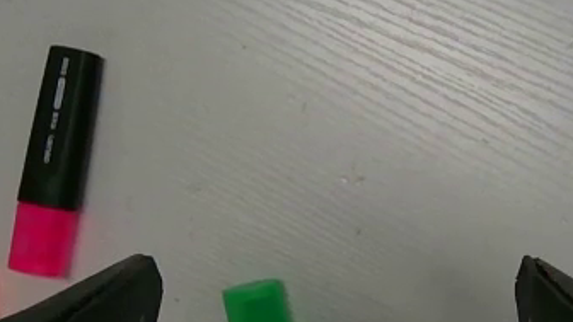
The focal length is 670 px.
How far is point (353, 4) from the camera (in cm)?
29.4
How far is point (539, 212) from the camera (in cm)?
28.9
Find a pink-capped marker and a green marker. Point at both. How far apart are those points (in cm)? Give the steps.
Pink-capped marker: pixel (63, 126), depth ≈ 30.0 cm
Green marker: pixel (256, 307), depth ≈ 29.3 cm
Offset across the image ≈ 11.9 cm
Depth offset = 30.0 − 29.3 = 0.7 cm
Distance = √(offset across the image² + depth offset²) = √(11.9² + 0.7²) = 11.9 cm
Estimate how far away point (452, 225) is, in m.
0.293
